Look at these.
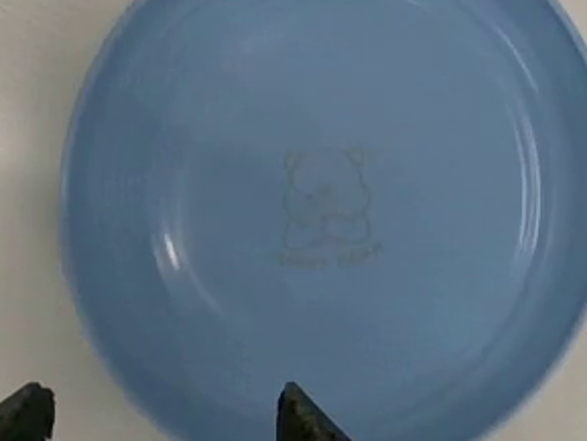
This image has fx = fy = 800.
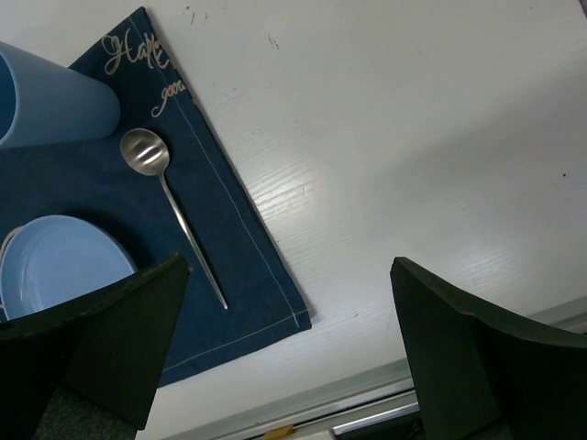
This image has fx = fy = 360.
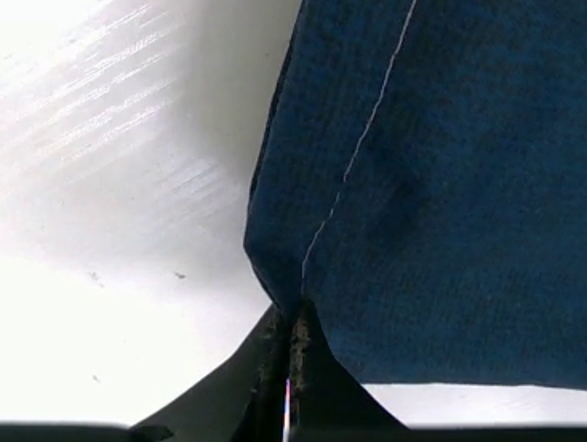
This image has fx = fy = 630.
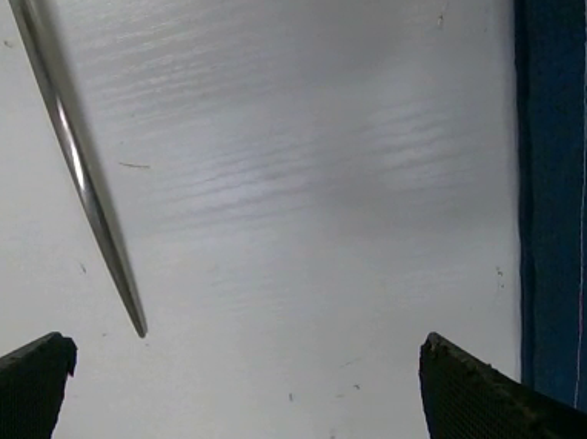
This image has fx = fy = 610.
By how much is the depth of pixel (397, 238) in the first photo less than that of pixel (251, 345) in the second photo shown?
90 mm
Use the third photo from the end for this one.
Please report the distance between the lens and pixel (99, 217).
410 mm
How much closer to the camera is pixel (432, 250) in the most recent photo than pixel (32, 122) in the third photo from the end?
38 mm
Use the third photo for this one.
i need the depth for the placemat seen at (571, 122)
139 mm
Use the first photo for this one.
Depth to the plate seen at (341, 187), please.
299 mm
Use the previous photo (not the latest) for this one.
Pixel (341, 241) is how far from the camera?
152 mm
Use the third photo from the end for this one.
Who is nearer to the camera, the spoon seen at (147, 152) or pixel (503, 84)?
pixel (503, 84)
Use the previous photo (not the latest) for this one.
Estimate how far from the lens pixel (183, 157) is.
144 mm
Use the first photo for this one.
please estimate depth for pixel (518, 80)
306 mm
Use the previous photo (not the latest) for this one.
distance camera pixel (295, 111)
129 mm
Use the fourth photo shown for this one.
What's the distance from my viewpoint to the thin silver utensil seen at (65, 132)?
215 mm
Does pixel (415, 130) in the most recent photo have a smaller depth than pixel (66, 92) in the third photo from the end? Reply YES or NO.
YES
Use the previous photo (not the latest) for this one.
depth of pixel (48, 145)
139 mm
